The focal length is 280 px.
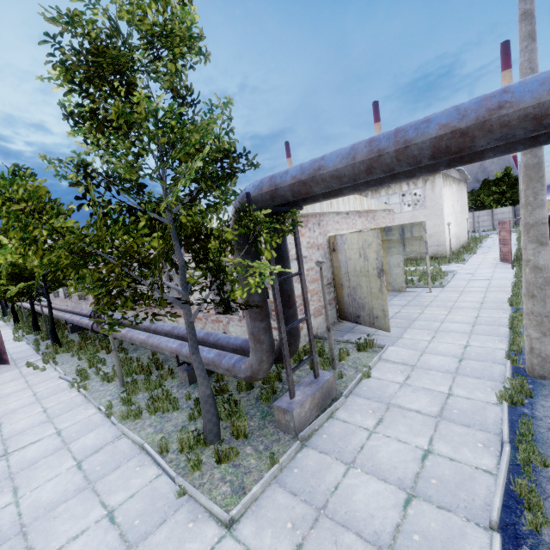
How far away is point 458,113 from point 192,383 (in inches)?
359

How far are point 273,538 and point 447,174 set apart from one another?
31845 millimetres

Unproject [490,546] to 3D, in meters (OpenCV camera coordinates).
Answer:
(2.68, 3.37, 3.42)

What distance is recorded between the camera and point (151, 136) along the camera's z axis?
4898 mm

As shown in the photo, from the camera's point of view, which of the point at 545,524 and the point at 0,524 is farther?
the point at 0,524

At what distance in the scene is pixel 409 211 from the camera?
27016 millimetres

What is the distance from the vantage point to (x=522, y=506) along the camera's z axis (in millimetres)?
3689

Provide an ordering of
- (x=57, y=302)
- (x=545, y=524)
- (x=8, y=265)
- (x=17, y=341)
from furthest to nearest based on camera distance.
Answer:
(x=57, y=302) → (x=17, y=341) → (x=8, y=265) → (x=545, y=524)

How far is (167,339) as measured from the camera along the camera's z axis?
31.8ft

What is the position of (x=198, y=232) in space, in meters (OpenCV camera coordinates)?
(-1.86, -1.04, 6.72)

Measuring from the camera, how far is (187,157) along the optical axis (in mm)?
5090

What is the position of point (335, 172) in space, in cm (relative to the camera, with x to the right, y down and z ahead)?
(92, -156, 418)

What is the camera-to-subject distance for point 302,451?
538cm

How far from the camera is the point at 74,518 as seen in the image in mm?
4680

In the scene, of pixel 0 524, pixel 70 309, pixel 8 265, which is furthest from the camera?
pixel 70 309

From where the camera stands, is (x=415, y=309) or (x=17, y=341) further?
(x=17, y=341)

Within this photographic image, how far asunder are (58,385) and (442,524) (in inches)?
492

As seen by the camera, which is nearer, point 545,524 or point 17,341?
point 545,524

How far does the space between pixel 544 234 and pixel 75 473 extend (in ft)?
36.9

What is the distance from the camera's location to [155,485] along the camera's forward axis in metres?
5.11

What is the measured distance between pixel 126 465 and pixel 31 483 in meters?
1.94

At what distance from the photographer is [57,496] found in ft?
17.1

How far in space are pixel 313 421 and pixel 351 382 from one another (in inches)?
72.2
